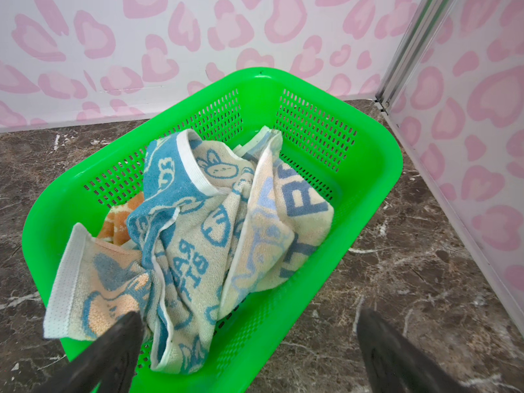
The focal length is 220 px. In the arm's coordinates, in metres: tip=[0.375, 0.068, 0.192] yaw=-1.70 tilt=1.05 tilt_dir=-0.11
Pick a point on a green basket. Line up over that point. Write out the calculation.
Green basket: at (378, 160)
Spot straight below the gripper: (251, 341)
Gap right in the picture ≈ 0.147 m
Gap up in the picture ≈ 0.160 m
Picture right, in the arm's axes = (cos(yaw), sin(yaw)) = (cos(-1.70), sin(-1.70)) = (-0.129, -0.992)
Picture up, in the arm's axes = (-sin(yaw), cos(yaw)) = (0.992, -0.129)
Move = gap right × picture right + gap up × picture up = 0.147 × (-0.129, -0.992) + 0.160 × (0.992, -0.129) = (0.140, -0.166) m
New position = tip + move = (0.375, 0.068) + (0.140, -0.166) = (0.515, -0.098) m
Distance to move = √(0.140² + (-0.166)²) = 0.217 m
Lined up before the move (within 0.02 m)? 0.217 ≥ 0.02, so no
